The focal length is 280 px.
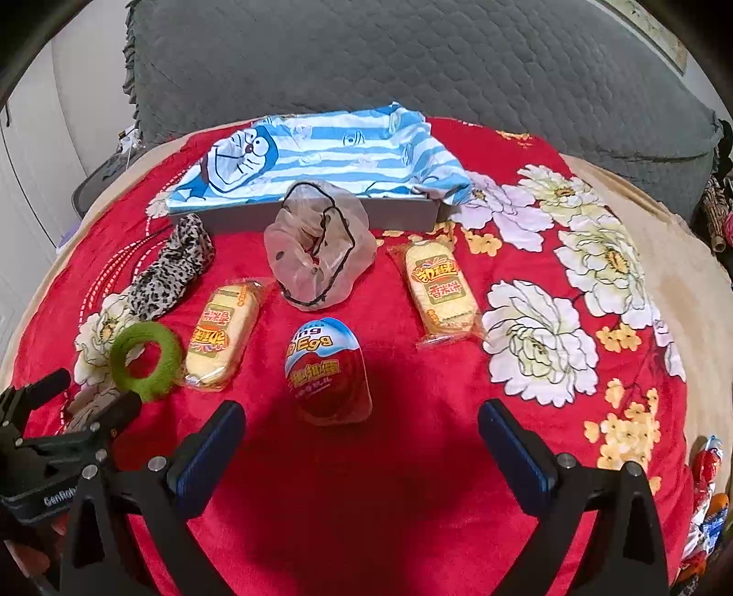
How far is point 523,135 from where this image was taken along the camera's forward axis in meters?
0.422

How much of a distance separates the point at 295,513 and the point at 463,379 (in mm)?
135

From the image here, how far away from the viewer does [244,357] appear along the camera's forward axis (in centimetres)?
18.8

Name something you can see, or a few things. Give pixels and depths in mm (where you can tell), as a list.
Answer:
- ring (146,360)
- egg (328,369): 148 mm
- box (393,212): 250 mm

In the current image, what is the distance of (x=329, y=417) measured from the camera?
151 millimetres

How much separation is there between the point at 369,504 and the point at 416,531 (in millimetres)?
32

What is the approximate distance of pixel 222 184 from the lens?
32.1 cm

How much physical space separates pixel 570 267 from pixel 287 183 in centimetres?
33.7

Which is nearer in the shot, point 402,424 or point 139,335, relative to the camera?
point 402,424

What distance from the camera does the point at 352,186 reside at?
305 mm

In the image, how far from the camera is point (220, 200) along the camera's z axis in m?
0.288

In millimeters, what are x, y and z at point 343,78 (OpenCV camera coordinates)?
(-48, -556, 468)

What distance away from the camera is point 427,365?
0.183 m

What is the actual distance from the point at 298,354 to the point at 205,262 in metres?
0.166

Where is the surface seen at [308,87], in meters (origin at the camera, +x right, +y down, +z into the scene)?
(-0.132, -0.547, 0.485)

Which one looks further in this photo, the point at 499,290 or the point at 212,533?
the point at 499,290

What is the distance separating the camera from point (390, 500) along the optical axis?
13.6cm

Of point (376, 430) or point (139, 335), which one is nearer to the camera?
point (376, 430)
